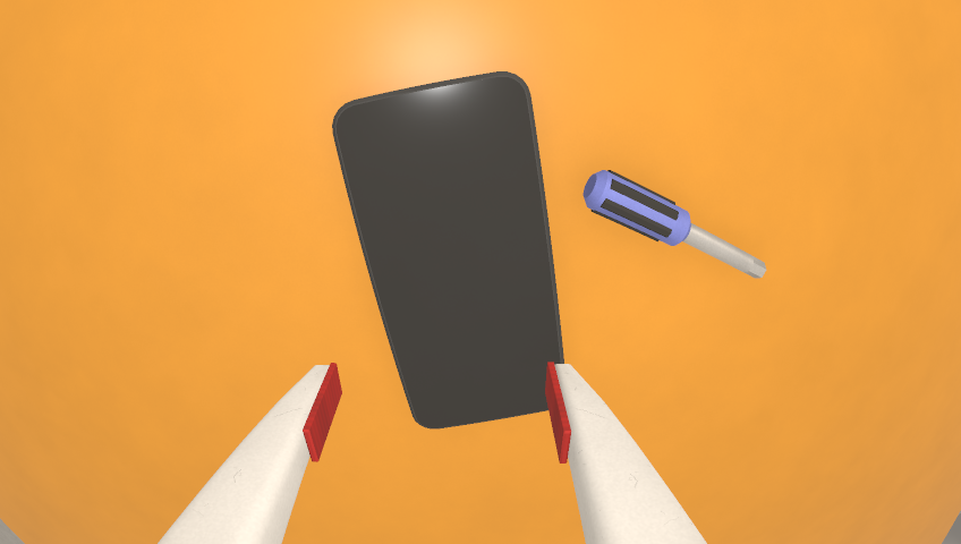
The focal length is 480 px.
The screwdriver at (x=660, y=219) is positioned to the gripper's right.
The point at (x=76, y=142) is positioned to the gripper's left.
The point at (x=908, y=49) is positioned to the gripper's right.
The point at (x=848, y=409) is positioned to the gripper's right.
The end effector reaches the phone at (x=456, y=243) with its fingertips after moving 0.3 cm to the right, 1.8 cm up and 6.4 cm forward.
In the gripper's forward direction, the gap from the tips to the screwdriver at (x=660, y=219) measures 5.9 cm.
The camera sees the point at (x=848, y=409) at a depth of 25.8 cm.
